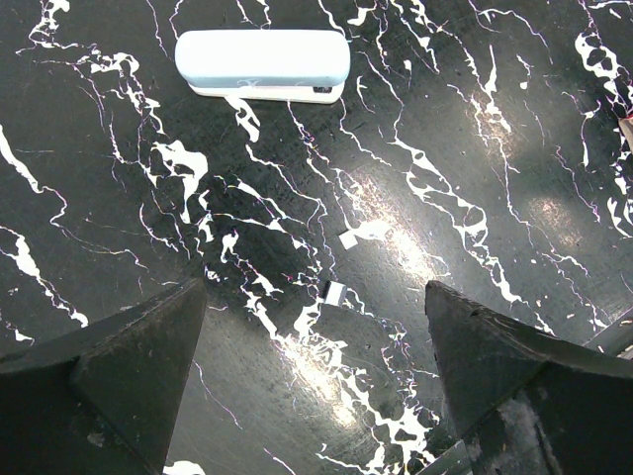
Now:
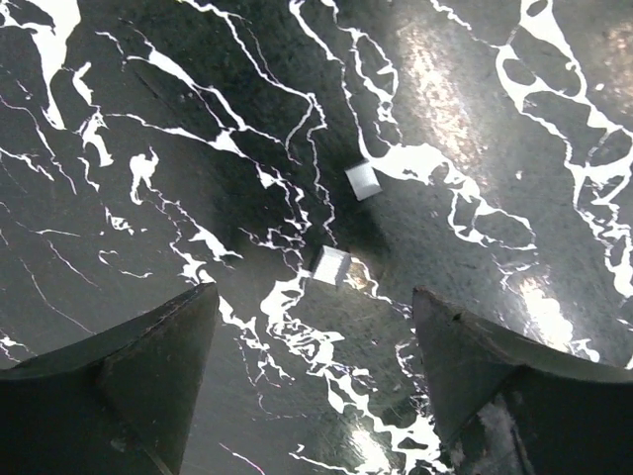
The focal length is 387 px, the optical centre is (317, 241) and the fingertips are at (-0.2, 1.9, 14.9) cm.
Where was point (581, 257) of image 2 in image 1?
[477, 278]
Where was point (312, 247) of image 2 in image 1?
[323, 282]
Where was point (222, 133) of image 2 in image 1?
[273, 220]
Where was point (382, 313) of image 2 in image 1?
[369, 324]
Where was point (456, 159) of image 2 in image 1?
[396, 226]
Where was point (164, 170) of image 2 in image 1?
[241, 242]
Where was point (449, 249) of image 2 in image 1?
[403, 278]
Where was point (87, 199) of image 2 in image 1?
[195, 261]
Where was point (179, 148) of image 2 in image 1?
[250, 230]
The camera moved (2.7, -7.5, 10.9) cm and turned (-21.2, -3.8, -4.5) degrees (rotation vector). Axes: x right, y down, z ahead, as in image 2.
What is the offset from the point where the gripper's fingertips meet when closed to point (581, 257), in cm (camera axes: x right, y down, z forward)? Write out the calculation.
Match in image 1: (477, 278)
Lens distortion: small
Without the rotation = (477, 278) rotated by (21.2, 3.8, 4.5) degrees = (515, 146)
Parallax in y = 146 - 257 = -111 px
Pixels from centre = 146 - 241 = -95 px
Depth = (focal length * move down - pixels from centre * move ahead) / parallax = (387 * (-7.5) - (-95) * 10.9) / (-111) = (-2902.5 - (-1035.5)) / (-111) = -1867 / (-111) = 16.8 cm
Right of the camera = (x - centre x) * depth / focal length = (581 - 317) * 16.8 / 387 = 11.5 cm
Down from the camera = (y - centre y) * depth / focal length = (257 - 241) * 16.8 / 387 = 0.7 cm
Offset = (right, down, depth) - fingertips = (11.5, 0.7, 16.8) - (-0.2, 1.9, 14.9) = (11.7, -1.2, 1.9) cm
Would the fingertips close on that exact spot? no
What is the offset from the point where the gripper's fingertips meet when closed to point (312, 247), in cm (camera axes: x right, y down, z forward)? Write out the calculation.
Match in image 1: (323, 282)
Lens distortion: small
Without the rotation = (323, 282) rotated by (21.2, 3.8, 4.5) degrees = (352, 138)
Parallax in y = 138 - 247 = -109 px
Pixels from centre = 138 - 241 = -103 px
Depth = (focal length * move down - pixels from centre * move ahead) / parallax = (387 * (-7.5) - (-103) * 10.9) / (-109) = (-2902.5 - (-1122.7)) / (-109) = -1779.8 / (-109) = 16.3 cm
Right of the camera = (x - centre x) * depth / focal length = (312 - 317) * 16.3 / 387 = -0.2 cm
Down from the camera = (y - centre y) * depth / focal length = (247 - 241) * 16.3 / 387 = 0.3 cm
Offset = (right, down, depth) - fingertips = (-0.2, 0.3, 16.3) - (-0.2, 1.9, 14.9) = (0.0, -1.6, 1.4) cm
Would the fingertips close on that exact spot? no
